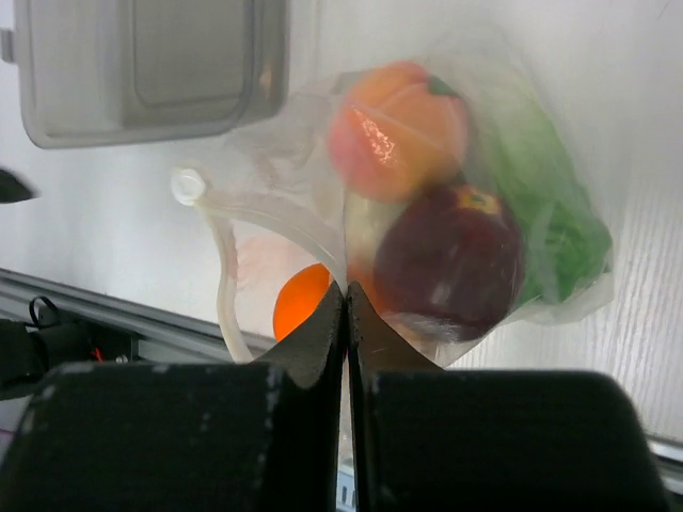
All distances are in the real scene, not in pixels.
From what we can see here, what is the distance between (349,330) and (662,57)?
1.056ft

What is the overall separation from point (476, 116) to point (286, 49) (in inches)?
7.99

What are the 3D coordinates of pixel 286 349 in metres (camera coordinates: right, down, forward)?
(-0.013, 0.020, 0.091)

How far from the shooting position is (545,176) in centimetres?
31.3

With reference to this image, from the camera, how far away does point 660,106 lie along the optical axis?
0.289 meters

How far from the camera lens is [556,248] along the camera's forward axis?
30.6cm

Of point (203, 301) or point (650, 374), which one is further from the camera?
point (203, 301)

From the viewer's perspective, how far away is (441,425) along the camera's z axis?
32 mm

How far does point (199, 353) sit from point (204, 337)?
2.3cm

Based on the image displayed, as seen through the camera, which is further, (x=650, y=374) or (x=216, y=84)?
(x=216, y=84)

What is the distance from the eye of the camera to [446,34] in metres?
0.345

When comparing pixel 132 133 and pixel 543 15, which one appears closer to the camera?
pixel 543 15

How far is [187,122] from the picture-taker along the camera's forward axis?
463mm

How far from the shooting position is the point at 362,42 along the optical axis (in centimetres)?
37.6

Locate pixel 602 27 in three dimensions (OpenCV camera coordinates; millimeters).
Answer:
(186, -168, 299)

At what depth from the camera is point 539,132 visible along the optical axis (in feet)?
1.038

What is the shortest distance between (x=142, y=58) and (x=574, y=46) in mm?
450
